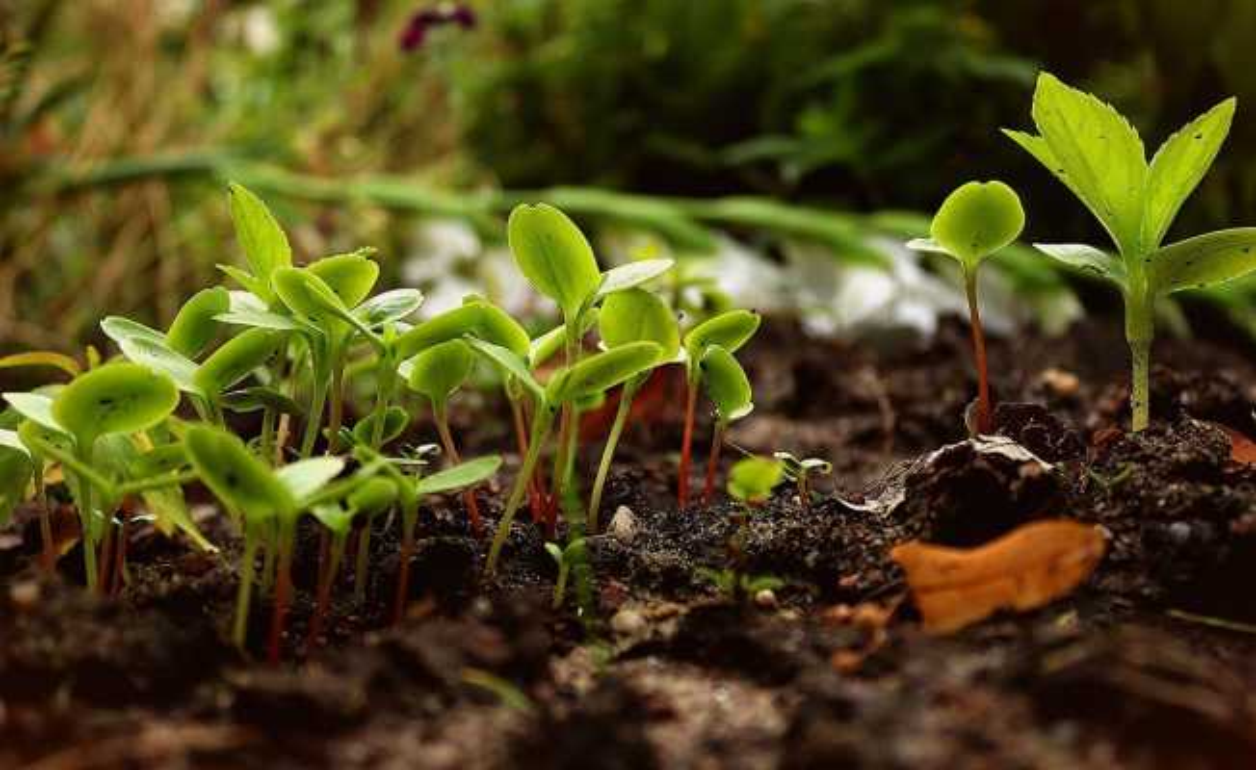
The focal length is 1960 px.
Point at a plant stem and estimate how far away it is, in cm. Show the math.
Position in the image: (979, 357)
Edge pixels: (969, 270), (987, 432)
Size in pixels = sqrt((987 - 969)^2 + (432 - 270)^2) = 163 px
Actual size ≈ 2.6 cm
Distance from the camera = focal length * actual size / size in pixels = 1960 * 2.6 / 163 = 31.3 cm
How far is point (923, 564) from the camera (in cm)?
26.9
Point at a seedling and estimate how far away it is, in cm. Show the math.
Position in the image: (971, 245)
Edge pixels: (973, 181), (979, 432)
Size in pixels = sqrt((979 - 973)^2 + (432 - 181)^2) = 251 px
Actual size ≈ 3.8 cm
Distance from the camera = focal length * actual size / size in pixels = 1960 * 3.8 / 251 = 29.7 cm
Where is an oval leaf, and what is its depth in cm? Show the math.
Position in the image: (114, 401)
Edge pixels: (52, 410), (178, 389)
Size in pixels = sqrt((178 - 52)^2 + (410 - 389)^2) = 128 px
Actual size ≈ 1.7 cm
Distance from the camera = focal length * actual size / size in pixels = 1960 * 1.7 / 128 = 26.0 cm
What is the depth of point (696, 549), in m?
0.312
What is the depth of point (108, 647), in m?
0.256
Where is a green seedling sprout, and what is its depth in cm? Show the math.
Position in the image: (573, 293)
Edge pixels: (561, 212), (561, 497)
Size in pixels = 497 - 212 = 285 px
Actual size ≈ 4.3 cm
Distance from the camera = focal length * actual size / size in pixels = 1960 * 4.3 / 285 = 29.6 cm
